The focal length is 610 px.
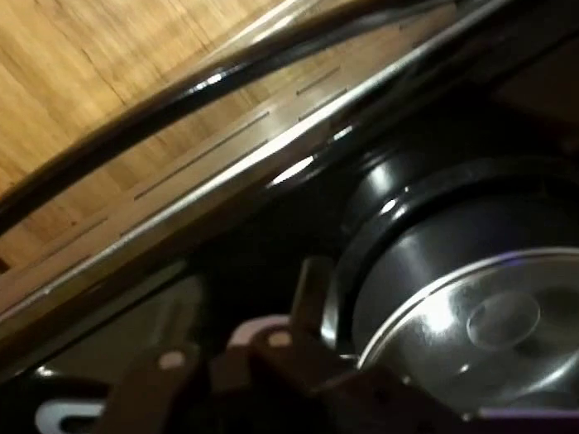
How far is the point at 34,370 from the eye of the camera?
0.43m

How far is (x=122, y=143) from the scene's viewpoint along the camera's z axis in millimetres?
435

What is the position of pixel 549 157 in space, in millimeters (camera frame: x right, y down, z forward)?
(159, -37, 354)

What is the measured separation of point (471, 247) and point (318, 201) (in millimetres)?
99

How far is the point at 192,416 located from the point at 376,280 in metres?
0.27

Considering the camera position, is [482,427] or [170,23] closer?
[482,427]

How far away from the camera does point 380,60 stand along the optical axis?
0.39m

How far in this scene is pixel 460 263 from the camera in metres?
0.32

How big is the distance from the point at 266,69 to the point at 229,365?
0.32 metres

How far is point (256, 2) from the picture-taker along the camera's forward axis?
1152mm

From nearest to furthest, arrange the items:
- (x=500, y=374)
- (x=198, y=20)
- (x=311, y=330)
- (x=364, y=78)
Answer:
(x=311, y=330) < (x=500, y=374) < (x=364, y=78) < (x=198, y=20)

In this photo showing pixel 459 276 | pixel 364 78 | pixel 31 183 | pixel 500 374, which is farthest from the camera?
pixel 31 183

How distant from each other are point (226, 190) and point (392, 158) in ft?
0.34

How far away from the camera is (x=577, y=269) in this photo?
30.8cm

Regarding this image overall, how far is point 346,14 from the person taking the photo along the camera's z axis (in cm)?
39.0

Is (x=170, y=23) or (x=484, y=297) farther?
(x=170, y=23)

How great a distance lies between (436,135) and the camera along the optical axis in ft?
1.15

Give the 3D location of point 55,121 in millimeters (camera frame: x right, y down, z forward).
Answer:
(-443, -186, 1266)

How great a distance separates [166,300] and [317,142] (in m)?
0.14

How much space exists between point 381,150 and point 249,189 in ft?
0.27

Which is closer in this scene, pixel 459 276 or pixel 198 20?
pixel 459 276

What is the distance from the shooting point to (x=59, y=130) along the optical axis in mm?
1275

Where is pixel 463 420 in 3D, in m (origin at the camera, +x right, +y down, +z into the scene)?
(0.024, 0.028, 0.081)
